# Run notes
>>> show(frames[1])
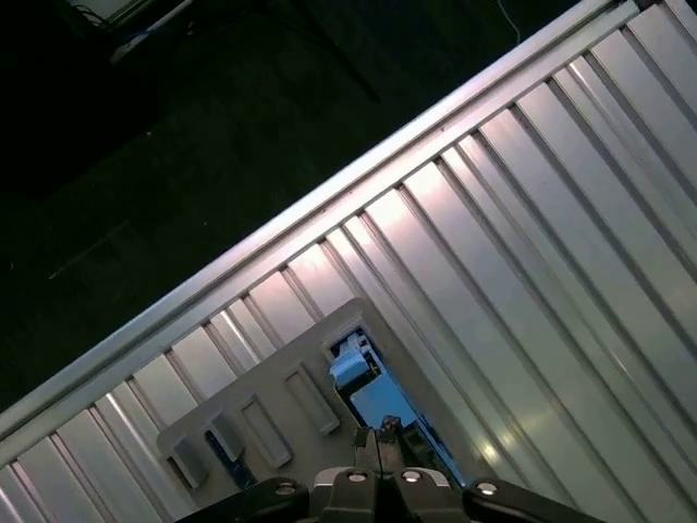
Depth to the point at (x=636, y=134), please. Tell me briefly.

Close to 36.2 cm.

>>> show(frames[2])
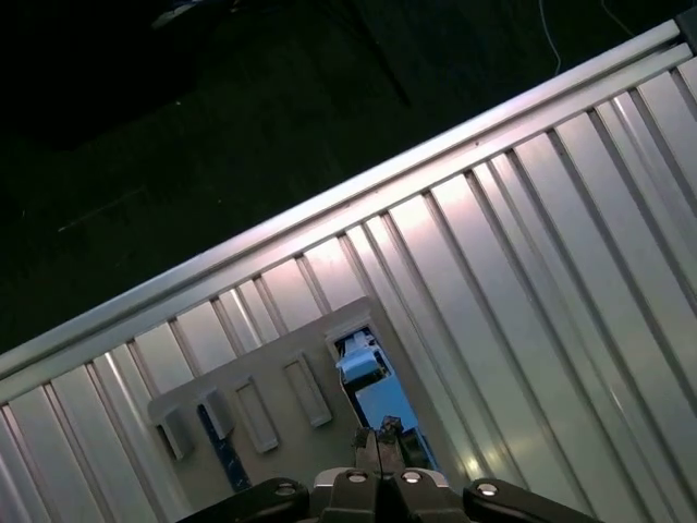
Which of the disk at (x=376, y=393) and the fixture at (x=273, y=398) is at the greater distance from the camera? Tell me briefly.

The farther one is the fixture.

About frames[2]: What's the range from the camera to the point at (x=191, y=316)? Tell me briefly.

I'd estimate 35.9 cm.

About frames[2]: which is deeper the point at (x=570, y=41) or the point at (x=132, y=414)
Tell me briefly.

Looks like the point at (x=570, y=41).

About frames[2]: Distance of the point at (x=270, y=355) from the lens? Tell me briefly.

35.0 cm, roughly.

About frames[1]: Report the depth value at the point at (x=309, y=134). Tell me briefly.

116.8 cm.

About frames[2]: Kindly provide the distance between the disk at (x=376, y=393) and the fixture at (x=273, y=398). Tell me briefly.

My estimate is 16.9 cm.

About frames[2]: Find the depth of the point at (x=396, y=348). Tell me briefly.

Estimated at 35.4 cm.

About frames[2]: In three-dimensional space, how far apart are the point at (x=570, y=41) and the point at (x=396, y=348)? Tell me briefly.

roughly 124.3 cm

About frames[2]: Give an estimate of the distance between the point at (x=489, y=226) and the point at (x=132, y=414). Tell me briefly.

Approximately 33.6 cm.

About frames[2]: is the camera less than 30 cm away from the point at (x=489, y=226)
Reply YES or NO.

NO

